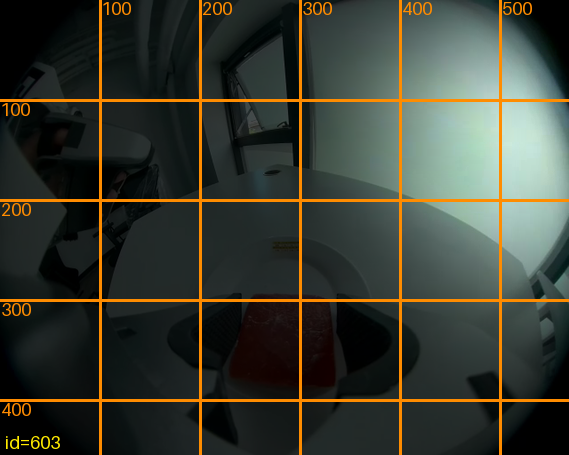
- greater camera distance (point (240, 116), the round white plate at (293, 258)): Point (240, 116)
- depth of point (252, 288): 11.9 centimeters
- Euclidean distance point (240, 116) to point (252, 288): 159.8 centimeters
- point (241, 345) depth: 7.4 centimeters
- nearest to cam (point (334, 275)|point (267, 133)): Point (334, 275)
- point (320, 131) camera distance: 66.4 centimeters
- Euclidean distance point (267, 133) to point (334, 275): 108.0 centimeters
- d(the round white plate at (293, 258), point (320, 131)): 80.9 centimeters
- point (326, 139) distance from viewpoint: 66.6 centimeters
